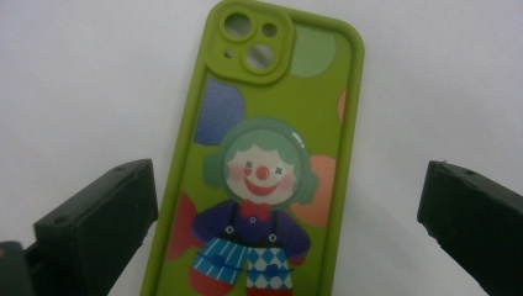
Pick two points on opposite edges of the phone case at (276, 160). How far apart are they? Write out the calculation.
Real size ≈ 7.6 cm
Edge pixels: (177, 145), (348, 172)
Size in the image = sqrt((348 - 177)^2 + (172 - 145)^2) = 173 px
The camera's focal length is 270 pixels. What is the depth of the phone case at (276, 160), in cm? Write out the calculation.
Depth = focal length * real size / size in the image = 270 * 7.6 / 173 = 11.9 cm
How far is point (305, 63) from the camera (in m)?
0.125
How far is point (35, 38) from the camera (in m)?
0.130
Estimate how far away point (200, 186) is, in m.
0.115
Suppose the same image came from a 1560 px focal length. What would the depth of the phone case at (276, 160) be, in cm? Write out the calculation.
Depth = focal length * real size / size in the image = 1560 * 7.6 / 173 = 68.5 cm
